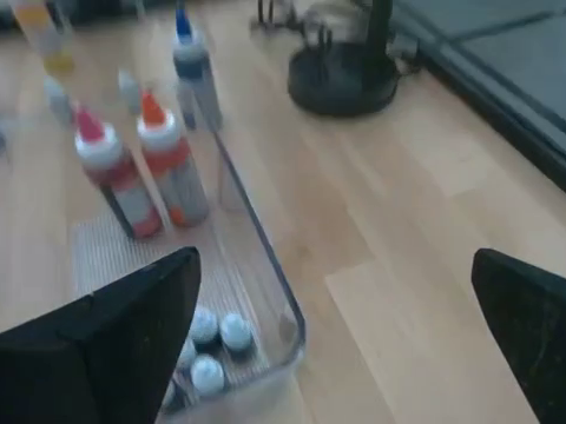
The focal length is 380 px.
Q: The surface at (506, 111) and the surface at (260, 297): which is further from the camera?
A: The surface at (506, 111).
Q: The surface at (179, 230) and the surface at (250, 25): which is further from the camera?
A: The surface at (250, 25).
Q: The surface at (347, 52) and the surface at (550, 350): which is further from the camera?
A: The surface at (347, 52).
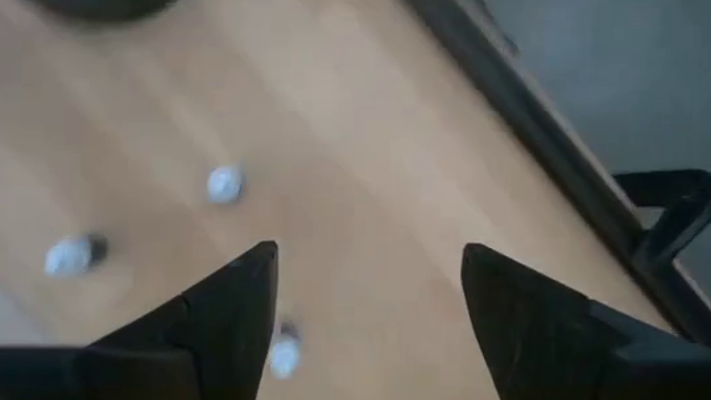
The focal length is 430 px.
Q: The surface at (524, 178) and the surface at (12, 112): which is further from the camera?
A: The surface at (524, 178).
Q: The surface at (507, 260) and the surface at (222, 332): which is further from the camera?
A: The surface at (507, 260).
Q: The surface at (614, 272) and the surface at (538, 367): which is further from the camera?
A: The surface at (614, 272).
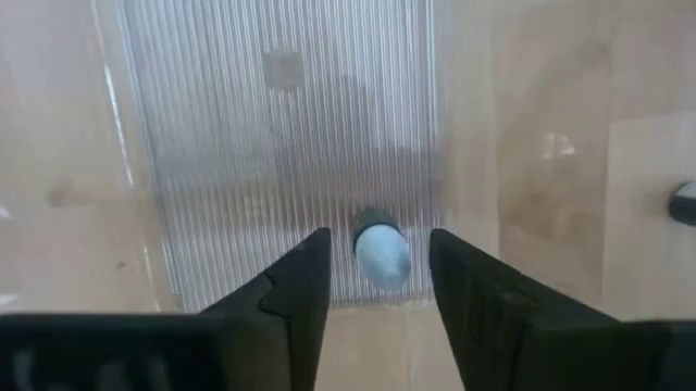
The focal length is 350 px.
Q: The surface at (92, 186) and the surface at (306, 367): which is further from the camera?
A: The surface at (92, 186).
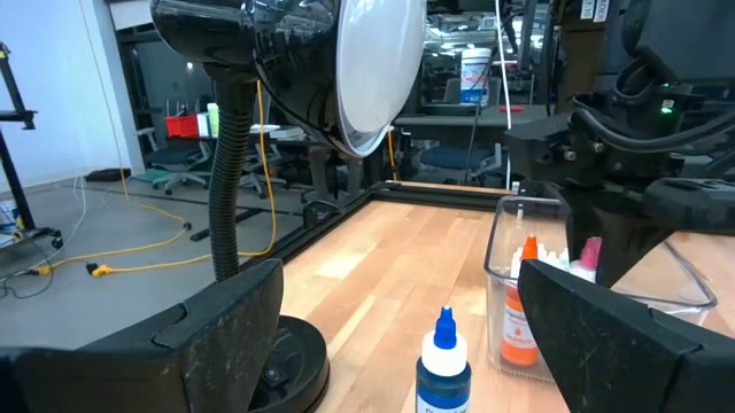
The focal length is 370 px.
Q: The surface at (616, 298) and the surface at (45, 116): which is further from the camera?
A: The surface at (45, 116).
